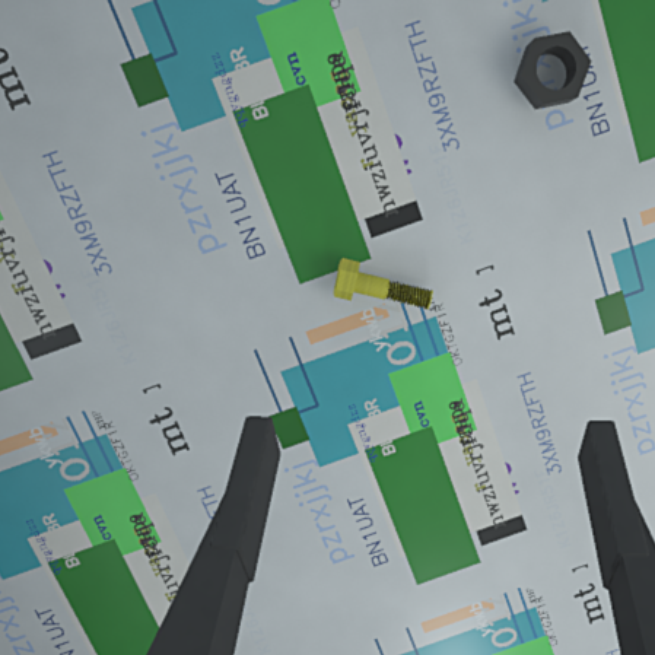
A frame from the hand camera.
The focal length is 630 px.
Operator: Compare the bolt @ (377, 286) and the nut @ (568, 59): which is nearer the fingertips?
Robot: The bolt
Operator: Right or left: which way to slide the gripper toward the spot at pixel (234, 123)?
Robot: Left
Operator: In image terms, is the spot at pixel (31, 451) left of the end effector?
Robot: Yes
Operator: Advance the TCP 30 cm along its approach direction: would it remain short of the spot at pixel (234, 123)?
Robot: No
